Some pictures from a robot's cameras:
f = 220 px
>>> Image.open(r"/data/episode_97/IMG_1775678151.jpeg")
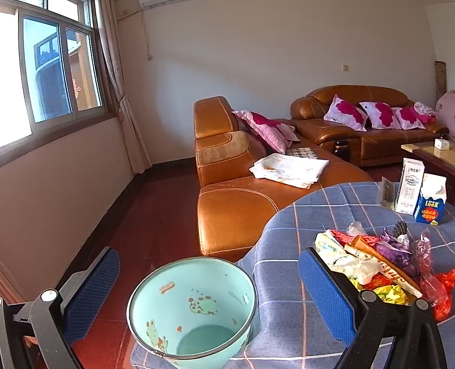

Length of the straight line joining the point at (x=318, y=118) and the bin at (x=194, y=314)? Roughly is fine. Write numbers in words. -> eight feet
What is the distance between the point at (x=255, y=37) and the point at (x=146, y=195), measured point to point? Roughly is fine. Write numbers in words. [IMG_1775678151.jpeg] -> seven feet
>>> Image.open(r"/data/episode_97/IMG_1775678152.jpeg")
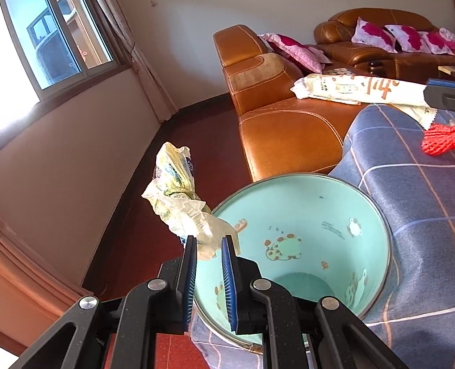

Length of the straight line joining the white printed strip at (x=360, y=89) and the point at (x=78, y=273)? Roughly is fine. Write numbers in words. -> five feet
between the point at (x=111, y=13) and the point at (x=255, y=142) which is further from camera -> the point at (x=111, y=13)
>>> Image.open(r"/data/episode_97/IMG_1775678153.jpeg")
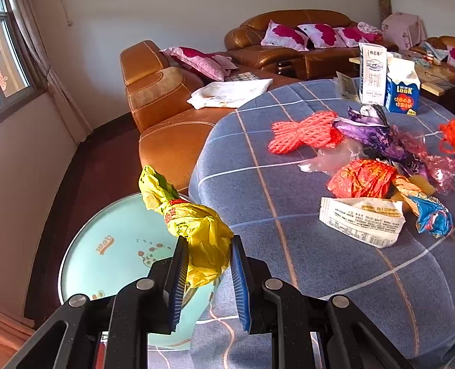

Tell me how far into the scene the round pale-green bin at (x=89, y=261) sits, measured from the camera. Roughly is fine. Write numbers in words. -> one foot
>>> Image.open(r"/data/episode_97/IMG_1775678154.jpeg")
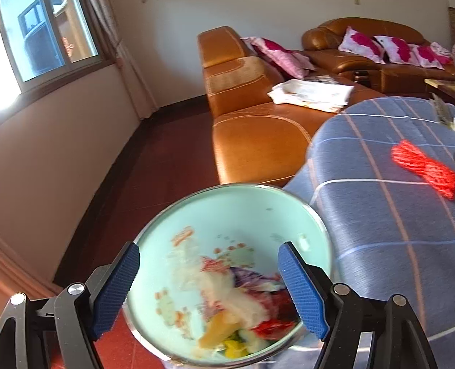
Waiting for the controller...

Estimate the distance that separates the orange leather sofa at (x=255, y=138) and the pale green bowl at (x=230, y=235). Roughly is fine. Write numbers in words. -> two feet
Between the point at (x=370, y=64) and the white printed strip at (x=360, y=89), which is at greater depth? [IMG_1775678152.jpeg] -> the point at (x=370, y=64)
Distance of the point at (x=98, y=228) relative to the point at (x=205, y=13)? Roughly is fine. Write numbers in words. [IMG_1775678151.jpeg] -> nine feet
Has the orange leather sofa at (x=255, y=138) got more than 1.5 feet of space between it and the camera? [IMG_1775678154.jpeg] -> yep
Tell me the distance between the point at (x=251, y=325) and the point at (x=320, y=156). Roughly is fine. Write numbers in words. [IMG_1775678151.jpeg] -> five feet
